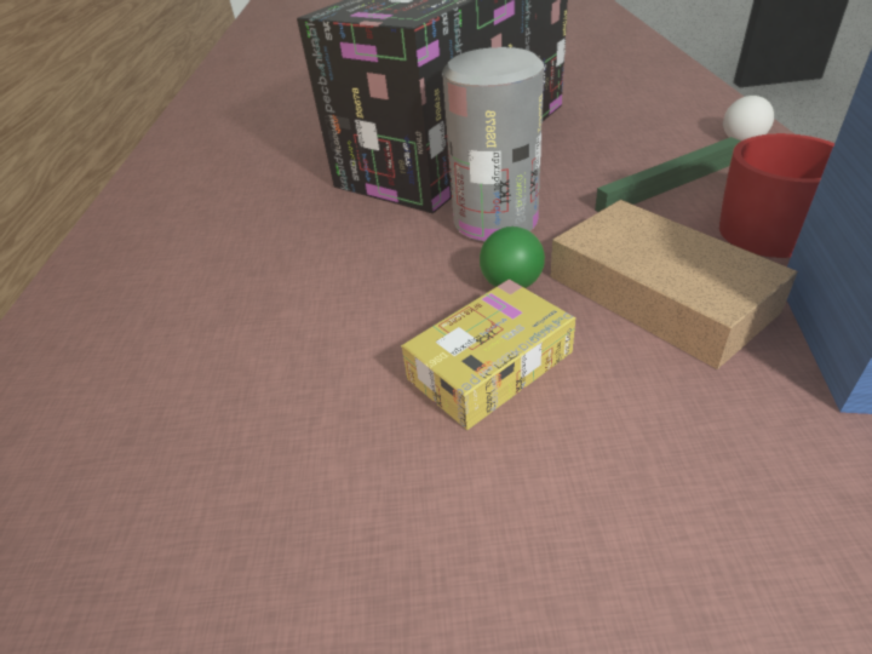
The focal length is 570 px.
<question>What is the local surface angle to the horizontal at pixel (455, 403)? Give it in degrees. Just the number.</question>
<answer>90</answer>
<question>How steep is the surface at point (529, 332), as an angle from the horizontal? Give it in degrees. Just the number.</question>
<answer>0</answer>
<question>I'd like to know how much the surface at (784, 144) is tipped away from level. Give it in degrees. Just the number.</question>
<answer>89</answer>
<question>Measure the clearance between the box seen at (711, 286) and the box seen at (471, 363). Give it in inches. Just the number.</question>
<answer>1.8</answer>
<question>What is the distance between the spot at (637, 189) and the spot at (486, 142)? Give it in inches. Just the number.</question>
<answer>5.7</answer>
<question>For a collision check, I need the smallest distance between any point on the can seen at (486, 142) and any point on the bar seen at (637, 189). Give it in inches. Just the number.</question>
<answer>1.8</answer>
